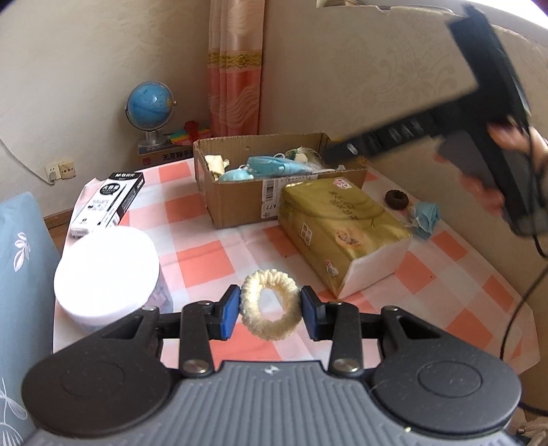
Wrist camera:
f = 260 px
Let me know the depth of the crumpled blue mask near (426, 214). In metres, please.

0.316 metres

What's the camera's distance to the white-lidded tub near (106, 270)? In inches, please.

6.7 inches

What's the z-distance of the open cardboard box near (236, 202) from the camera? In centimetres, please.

29.7 centimetres

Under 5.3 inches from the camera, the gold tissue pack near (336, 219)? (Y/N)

N

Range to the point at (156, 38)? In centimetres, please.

80.8 centimetres

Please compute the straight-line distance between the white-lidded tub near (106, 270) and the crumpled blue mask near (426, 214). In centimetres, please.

38.6 centimetres

